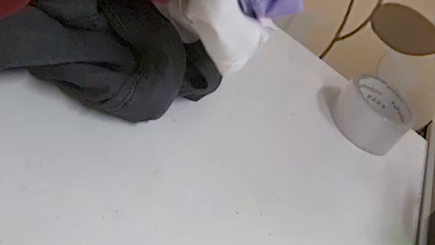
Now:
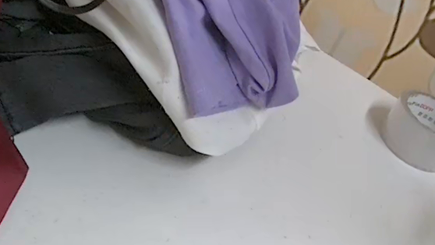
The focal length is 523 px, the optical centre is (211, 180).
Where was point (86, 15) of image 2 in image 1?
moved
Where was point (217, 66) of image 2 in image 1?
moved
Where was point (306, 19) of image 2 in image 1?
out of view
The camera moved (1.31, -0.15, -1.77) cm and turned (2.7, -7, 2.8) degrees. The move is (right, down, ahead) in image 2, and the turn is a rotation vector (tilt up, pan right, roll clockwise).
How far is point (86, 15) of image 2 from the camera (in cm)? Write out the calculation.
Same point in image 1: it moved, so can't triangulate
Depth by eye ≈ 41.7 cm
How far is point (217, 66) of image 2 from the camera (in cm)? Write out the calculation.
Same point in image 1: it moved, so can't triangulate
Depth by eye ≈ 42.0 cm
